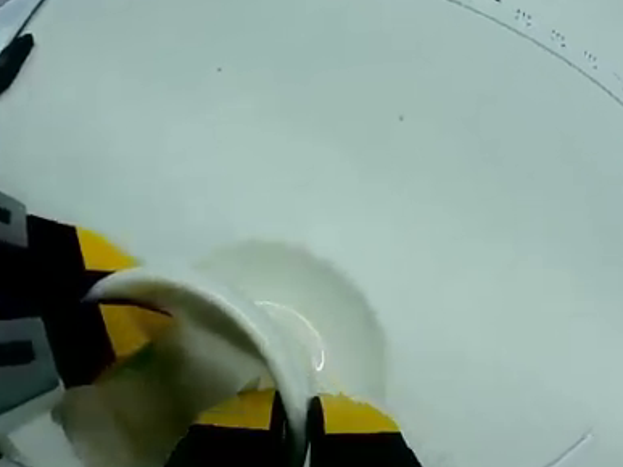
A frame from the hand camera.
camera to the spot at pixel (493, 435) distance pls
Reply in plain English. 160 millimetres, roughly.
camera to the spot at pixel (181, 340) distance pls
Reply in plain English. 118 millimetres, roughly.
camera to the spot at pixel (15, 139) distance pls
Reply in plain English. 253 millimetres, roughly.
camera to the spot at pixel (177, 414) distance pls
Reply in plain English. 116 millimetres, roughly.
camera to the spot at pixel (213, 0) distance pls
Reply in plain English. 274 millimetres, roughly.
